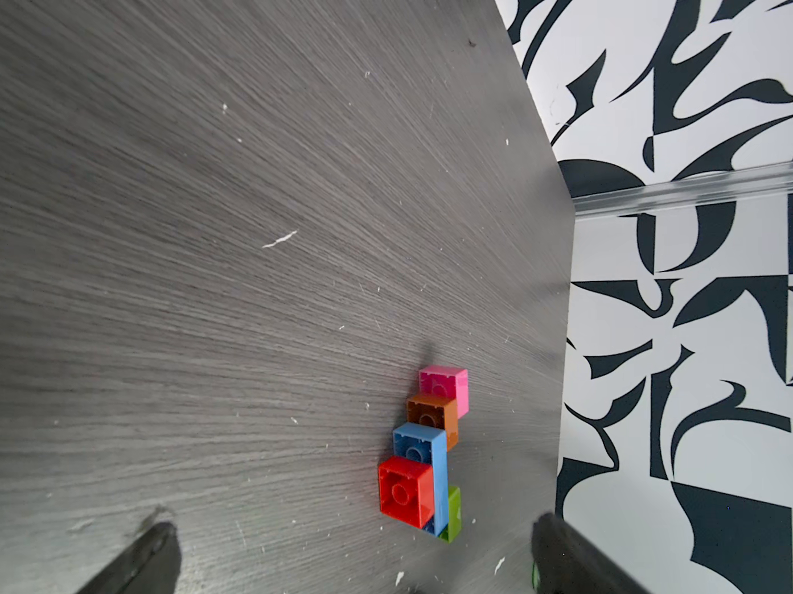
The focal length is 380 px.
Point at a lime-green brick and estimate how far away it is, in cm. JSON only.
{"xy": [453, 527], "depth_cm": 27.7}
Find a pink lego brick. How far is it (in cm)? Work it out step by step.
Position in the image: (442, 380)
Edge pixels: (420, 392), (467, 390)
Size in pixels = sqrt((467 - 420)^2 + (392 - 390)^2) = 47 px
Physical size ≈ 3.4 cm
Depth = focal length * physical size / size in pixels = 380 * 3.4 / 47 = 27.5 cm
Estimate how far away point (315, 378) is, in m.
0.21
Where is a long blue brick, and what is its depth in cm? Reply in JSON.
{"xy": [419, 442], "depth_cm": 26.1}
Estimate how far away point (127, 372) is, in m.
0.14
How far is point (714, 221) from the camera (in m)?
0.66
